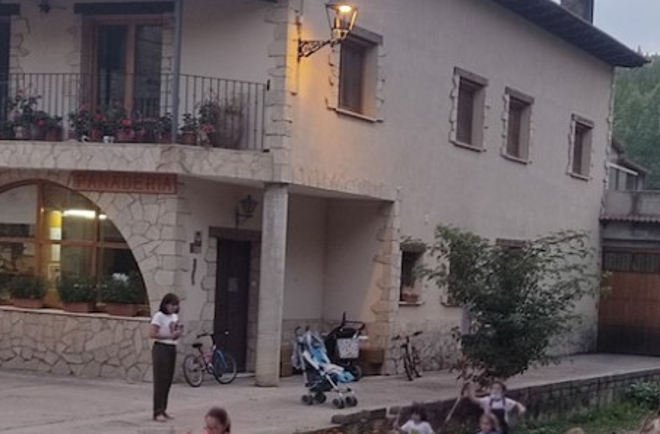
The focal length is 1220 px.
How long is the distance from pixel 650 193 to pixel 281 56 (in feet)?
49.0

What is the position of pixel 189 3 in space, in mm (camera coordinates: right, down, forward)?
(-2052, -3116, 18191)

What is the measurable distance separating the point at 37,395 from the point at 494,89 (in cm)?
1200

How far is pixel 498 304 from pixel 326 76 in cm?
437

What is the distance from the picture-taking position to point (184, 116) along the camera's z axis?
58.1 ft

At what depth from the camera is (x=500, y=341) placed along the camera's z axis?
1735cm

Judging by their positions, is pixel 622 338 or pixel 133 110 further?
pixel 622 338

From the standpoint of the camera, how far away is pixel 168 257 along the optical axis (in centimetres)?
1734

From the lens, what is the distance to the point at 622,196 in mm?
30044

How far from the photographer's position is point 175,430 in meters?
13.2

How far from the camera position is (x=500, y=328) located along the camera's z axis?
17.3 meters

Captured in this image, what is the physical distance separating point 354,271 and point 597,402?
5056mm

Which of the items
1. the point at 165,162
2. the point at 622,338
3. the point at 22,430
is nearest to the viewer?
the point at 22,430

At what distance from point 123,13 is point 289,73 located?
110 inches

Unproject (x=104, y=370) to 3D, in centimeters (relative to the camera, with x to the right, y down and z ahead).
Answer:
(-325, 222, 1767)

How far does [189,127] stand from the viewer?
688 inches

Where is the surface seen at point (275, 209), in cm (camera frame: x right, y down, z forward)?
(-79, -10, 1776)

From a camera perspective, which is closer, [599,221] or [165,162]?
[165,162]

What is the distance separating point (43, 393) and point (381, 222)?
6.97 metres

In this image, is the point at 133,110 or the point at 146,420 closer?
the point at 146,420

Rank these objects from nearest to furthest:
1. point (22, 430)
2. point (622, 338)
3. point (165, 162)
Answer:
point (22, 430)
point (165, 162)
point (622, 338)

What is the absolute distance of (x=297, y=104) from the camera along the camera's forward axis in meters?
17.9

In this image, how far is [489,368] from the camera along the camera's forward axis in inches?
687
